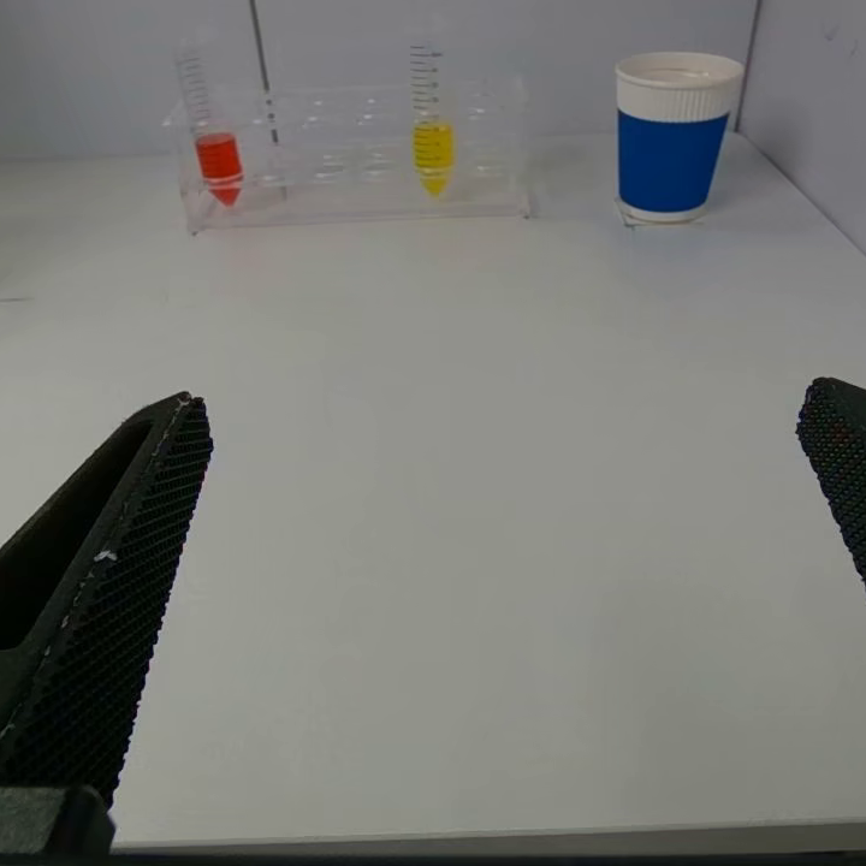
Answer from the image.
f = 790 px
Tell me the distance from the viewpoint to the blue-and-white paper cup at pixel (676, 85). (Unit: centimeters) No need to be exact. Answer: The camera is 46 centimeters from the blue-and-white paper cup at pixel (676, 85).
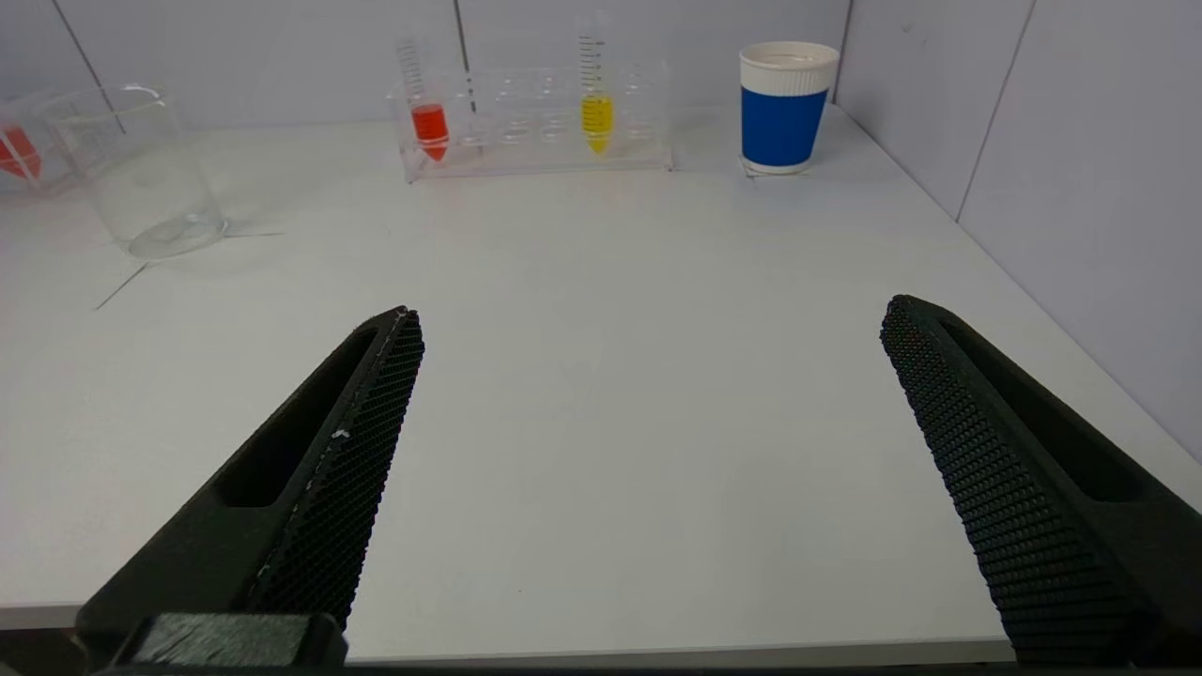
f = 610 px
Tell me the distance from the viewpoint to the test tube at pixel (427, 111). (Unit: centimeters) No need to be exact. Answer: The camera is 52 centimeters from the test tube at pixel (427, 111).
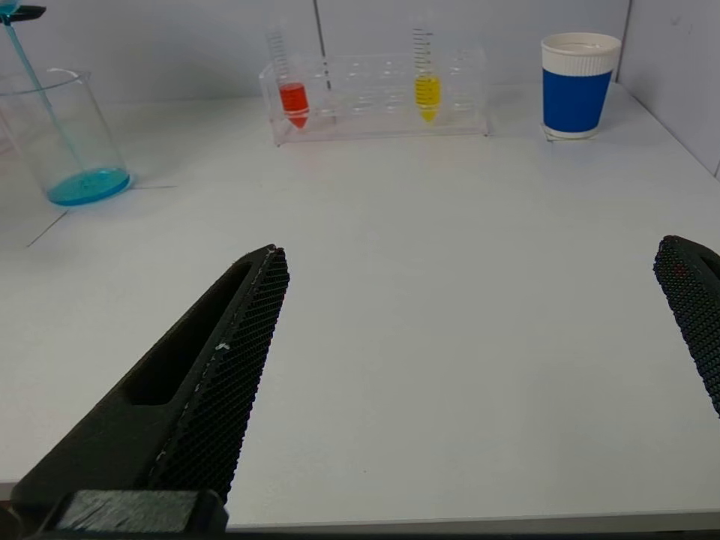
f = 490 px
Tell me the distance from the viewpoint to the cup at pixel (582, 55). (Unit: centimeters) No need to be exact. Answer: The camera is 46 centimeters from the cup at pixel (582, 55).
